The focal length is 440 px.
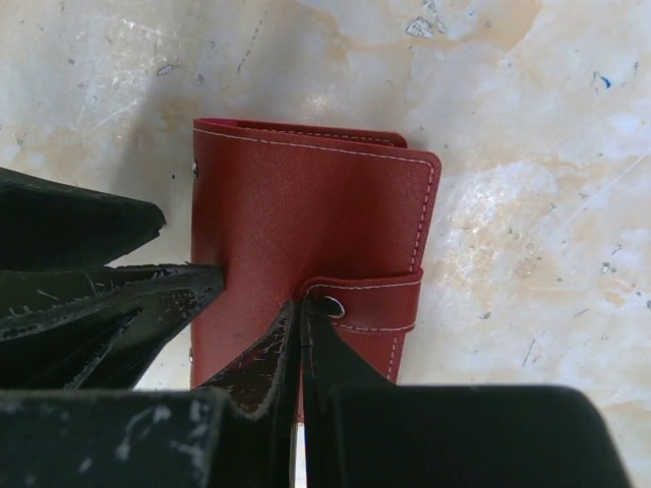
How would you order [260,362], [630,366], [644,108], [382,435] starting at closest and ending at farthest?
[382,435] → [260,362] → [644,108] → [630,366]

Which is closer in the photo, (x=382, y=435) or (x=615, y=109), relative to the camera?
(x=382, y=435)

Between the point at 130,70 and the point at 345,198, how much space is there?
0.291 ft

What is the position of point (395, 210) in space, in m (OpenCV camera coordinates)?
(0.022, -0.010, 0.139)

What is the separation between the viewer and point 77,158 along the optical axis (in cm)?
16.3

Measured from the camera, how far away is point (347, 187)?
0.136 metres

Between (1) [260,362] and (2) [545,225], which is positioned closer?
(1) [260,362]

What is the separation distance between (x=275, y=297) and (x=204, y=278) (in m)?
0.025

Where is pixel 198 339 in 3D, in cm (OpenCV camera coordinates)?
(-4.8, 3.6, 16.4)

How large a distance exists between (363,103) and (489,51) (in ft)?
0.136

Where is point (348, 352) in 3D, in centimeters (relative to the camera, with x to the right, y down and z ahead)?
(0.5, 2.4, 9.7)

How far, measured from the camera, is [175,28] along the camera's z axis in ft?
0.478

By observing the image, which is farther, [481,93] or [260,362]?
[481,93]

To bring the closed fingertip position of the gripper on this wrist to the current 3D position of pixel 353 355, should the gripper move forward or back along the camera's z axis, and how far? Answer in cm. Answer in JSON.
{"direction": "back", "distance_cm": 5.3}

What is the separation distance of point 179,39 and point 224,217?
6.2cm

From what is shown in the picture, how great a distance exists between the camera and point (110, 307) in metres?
0.105

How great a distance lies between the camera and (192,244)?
0.158 m

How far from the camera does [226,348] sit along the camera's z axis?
0.519 feet

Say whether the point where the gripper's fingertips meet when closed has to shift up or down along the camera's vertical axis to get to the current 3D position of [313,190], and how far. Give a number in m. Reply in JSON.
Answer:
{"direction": "up", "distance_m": 0.038}

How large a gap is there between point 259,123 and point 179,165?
0.112 feet

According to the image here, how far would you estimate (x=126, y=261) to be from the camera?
17.3 centimetres

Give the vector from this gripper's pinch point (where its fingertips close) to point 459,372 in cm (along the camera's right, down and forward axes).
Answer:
(5.9, 2.8, 2.1)

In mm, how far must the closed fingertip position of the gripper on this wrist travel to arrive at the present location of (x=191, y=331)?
50

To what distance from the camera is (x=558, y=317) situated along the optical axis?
0.159m

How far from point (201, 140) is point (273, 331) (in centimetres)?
6.9

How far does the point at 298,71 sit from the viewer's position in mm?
145

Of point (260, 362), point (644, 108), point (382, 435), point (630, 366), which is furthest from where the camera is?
point (630, 366)
